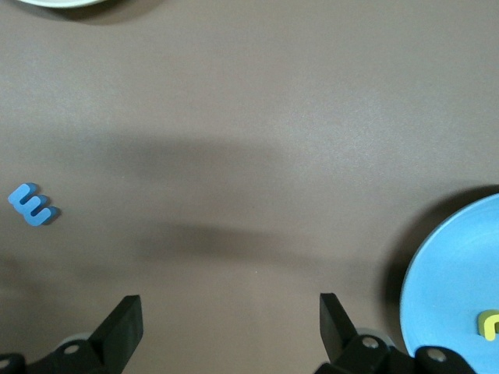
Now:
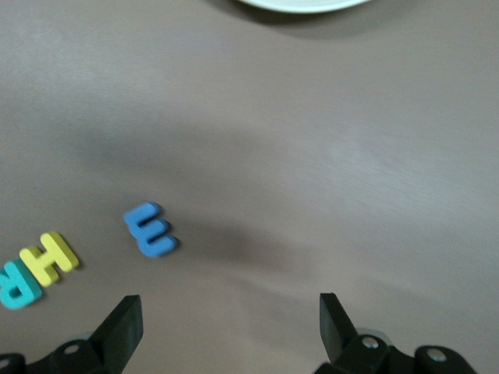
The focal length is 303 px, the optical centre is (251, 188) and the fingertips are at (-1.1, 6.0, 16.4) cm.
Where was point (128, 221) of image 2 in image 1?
[12, 201]
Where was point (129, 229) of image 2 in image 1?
[14, 207]
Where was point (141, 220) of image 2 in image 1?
[22, 198]
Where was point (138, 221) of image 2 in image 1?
[20, 200]
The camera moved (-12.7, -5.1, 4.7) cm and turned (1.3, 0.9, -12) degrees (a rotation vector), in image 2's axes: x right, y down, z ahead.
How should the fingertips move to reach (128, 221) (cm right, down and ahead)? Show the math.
In image 1: (12, 201)
Lens distortion: small
Corrected for the turn = (12, 201) rotated by (-1.3, -0.9, 12) degrees = (6, 157)
Disparity in x = 6 - 128 = -122 px
Pixels from centre = 6 - 251 = -245 px
Depth = (focal length × move right - pixels from centre × move ahead) / disparity = (303 × (-12.7) - (-245) × 4.7) / (-122) = (-3848.1 - (-1151.5)) / (-122) = -2696.6 / (-122) = 22.1 cm
Right of the camera = (x - centre x) × depth / focal length = (128 - 251) × 22.1 / 303 = -9.0 cm
Down from the camera = (y - centre y) × depth / focal length = (221 - 188) × 22.1 / 303 = 2.4 cm
From the fingertips = (right, down, depth) - fingertips = (-9.0, 2.4, 22.1) - (-1.1, 6.0, 16.4) = (-7.9, -3.6, 5.7) cm
Between the fingers? no
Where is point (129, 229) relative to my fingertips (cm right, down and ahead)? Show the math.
In image 1: (14, 207)
Lens distortion: small
Corrected for the turn = (14, 207) rotated by (-1.3, -0.9, 12) degrees = (7, 163)
Disparity in x = 7 - 129 = -122 px
Pixels from centre = 7 - 251 = -244 px
Depth = (focal length × move right - pixels from centre × move ahead) / disparity = (303 × (-12.7) - (-244) × 4.7) / (-122) = (-3848.1 - (-1146.8)) / (-122) = -2701.3 / (-122) = 22.1 cm
Right of the camera = (x - centre x) × depth / focal length = (129 - 251) × 22.1 / 303 = -8.9 cm
Down from the camera = (y - centre y) × depth / focal length = (229 - 188) × 22.1 / 303 = 3.0 cm
From the fingertips = (right, down, depth) - fingertips = (-8.9, 3.0, 22.1) - (-1.1, 6.0, 16.4) = (-7.8, -3.0, 5.7) cm
Between the fingers? no
